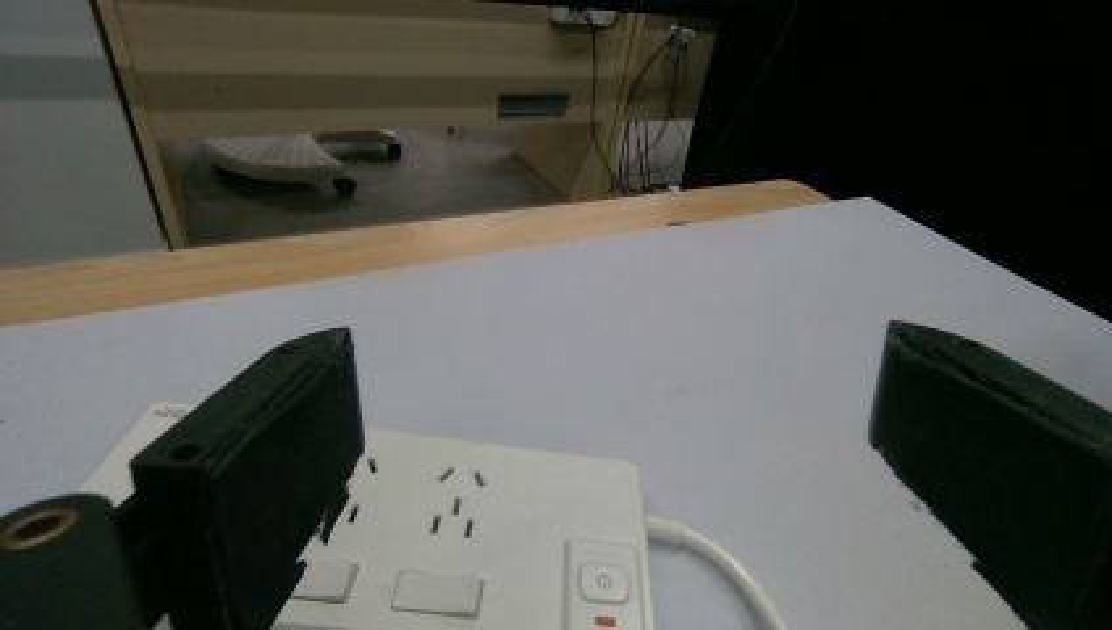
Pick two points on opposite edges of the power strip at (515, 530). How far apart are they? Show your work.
Physical size ≈ 12.0 cm
Endpoints: (331, 530), (643, 530)
Size in pixels = 643 − 331 = 312 px
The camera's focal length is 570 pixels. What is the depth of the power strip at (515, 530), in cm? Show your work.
Distance = focal length × physical size ÷ size in pixels = 570 × 12.0 ÷ 312 = 21.9 cm
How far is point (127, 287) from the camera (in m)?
0.366
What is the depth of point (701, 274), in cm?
44.8
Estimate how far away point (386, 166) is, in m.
1.933
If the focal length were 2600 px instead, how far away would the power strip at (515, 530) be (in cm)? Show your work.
Distance = focal length × physical size ÷ size in pixels = 2600 × 12.0 ÷ 312 = 100.0 cm
